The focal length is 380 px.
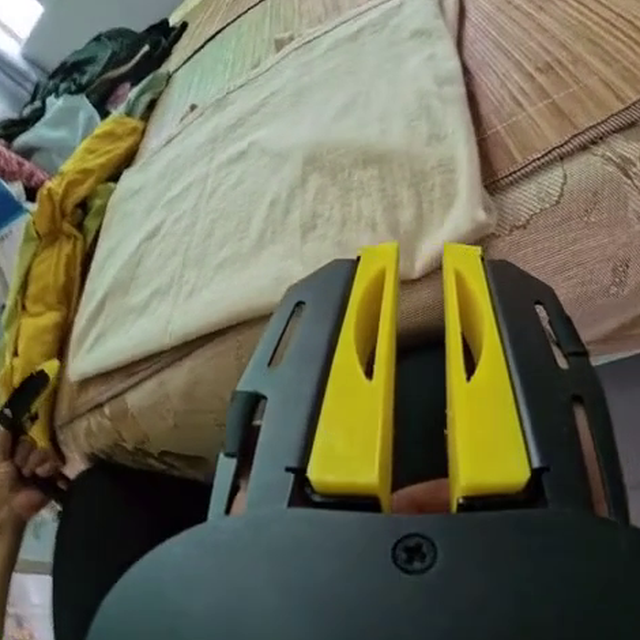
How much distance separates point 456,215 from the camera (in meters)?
0.217

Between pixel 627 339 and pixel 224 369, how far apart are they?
0.358 meters

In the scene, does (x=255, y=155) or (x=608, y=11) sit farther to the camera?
(x=255, y=155)

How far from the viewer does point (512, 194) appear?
0.711 feet

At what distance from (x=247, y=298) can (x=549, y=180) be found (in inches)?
10.12

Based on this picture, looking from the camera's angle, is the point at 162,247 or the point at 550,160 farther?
the point at 162,247

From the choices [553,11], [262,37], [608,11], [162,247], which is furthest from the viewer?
[262,37]

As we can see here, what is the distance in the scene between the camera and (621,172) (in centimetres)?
17.3

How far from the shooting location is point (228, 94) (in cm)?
55.7

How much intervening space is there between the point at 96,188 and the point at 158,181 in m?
0.274

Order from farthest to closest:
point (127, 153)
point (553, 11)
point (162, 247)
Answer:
point (127, 153) > point (162, 247) > point (553, 11)

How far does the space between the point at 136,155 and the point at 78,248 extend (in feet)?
0.810

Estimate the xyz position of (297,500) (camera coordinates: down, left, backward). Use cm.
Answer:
(3.2, 0.5, -6.6)

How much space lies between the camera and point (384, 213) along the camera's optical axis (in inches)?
10.17

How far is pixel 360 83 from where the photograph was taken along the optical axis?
0.335 metres

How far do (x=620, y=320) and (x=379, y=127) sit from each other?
0.846ft

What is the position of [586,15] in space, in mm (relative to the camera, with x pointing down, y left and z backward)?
(-263, -217, -200)

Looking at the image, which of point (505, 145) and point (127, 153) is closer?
point (505, 145)

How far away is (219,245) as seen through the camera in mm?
396

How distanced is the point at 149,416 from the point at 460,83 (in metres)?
0.487

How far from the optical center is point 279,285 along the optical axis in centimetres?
30.9

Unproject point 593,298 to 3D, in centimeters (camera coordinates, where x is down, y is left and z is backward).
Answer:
(-1.0, -18.8, -21.7)

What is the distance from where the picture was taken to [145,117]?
2.807 ft
